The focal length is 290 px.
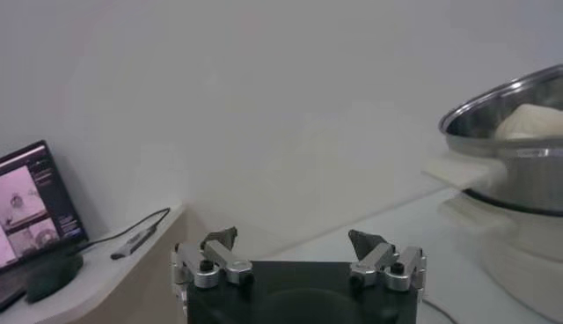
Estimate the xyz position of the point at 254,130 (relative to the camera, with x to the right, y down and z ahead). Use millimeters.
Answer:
(-62, -71, 637)

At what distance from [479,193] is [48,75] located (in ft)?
2.67

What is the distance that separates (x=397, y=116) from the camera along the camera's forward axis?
624mm

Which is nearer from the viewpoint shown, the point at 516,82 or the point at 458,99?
the point at 516,82

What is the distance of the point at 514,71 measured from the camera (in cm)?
59.4

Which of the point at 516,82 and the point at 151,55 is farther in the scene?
the point at 151,55

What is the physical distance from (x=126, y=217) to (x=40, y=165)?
212 mm

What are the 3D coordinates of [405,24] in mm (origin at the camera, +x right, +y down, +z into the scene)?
(251, -282, 584)

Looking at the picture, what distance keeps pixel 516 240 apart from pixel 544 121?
0.16 metres

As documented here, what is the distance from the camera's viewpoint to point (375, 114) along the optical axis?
2.047 ft

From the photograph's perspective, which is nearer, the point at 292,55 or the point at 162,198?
the point at 292,55

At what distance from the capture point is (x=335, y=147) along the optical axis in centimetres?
64.2

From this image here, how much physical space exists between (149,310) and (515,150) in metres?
0.84

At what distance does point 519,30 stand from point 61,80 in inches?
37.86

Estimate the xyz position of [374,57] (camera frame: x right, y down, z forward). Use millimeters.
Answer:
(190, -219, 599)

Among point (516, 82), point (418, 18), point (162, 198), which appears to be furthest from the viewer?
point (162, 198)

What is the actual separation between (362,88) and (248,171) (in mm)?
307

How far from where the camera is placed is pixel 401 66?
60.1cm

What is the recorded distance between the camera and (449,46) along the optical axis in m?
0.59

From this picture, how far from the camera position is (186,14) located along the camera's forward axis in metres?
0.59

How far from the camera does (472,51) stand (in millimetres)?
590

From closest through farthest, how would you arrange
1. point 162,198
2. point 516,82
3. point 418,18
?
point 516,82, point 418,18, point 162,198

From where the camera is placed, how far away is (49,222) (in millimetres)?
646
